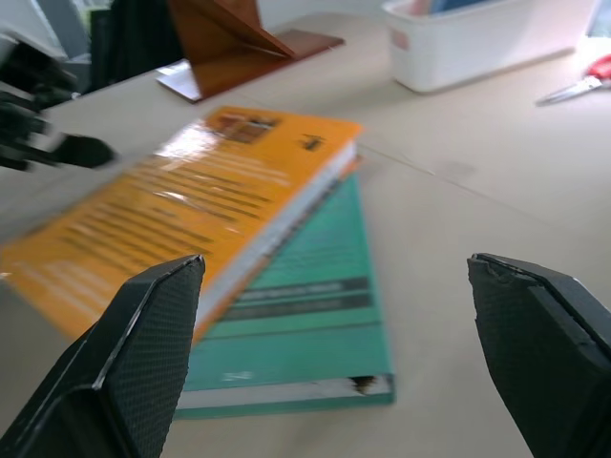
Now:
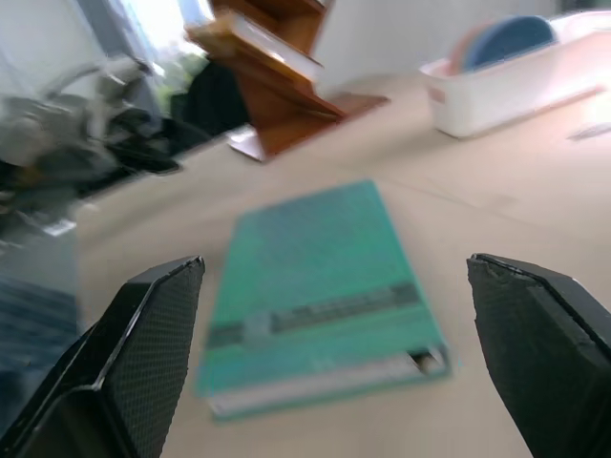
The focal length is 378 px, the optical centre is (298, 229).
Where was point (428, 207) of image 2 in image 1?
[382, 173]
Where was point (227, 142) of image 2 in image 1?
[156, 77]
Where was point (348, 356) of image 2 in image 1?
[281, 370]
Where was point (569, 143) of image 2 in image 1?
[535, 109]
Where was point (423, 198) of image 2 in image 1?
[377, 162]
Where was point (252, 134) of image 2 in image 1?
[185, 69]
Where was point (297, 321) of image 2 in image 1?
[220, 318]
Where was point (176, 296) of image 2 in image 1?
on the gripper
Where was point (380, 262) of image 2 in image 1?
[325, 244]
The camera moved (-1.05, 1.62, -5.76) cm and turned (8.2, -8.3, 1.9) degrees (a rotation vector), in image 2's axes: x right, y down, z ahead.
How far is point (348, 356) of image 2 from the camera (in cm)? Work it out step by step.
Match in image 1: (281, 370)
Lens distortion: small
Without the rotation = (281, 370) rotated by (-8.2, 8.3, -1.9) degrees = (343, 436)
Disparity in y = 436 − 356 = 80 px
Pixels from centre = 436 − 229 = 207 px
Depth = (focal length × move down − pixels from centre × move ahead) / disparity = (378 × 1.62 − 207 × (-5.76)) / 80 = (612.36 − (-1192.32)) / 80 = 1804.68 / 80 = 22.6 cm
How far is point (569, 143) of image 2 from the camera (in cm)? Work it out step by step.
Match in image 1: (535, 109)
Lens distortion: small
Without the rotation = (535, 109) rotated by (-8.2, 8.3, -1.9) degrees = (604, 148)
Disparity in x = 604 − 569 = 35 px
Pixels from centre = 604 − 298 = 306 px
Depth = (focal length × move right − pixels from centre × move ahead) / disparity = (378 × (-1.05) − 306 × (-5.76)) / 35 = (-396.9 − (-1762.56)) / 35 = 1365.66 / 35 = 39.0 cm
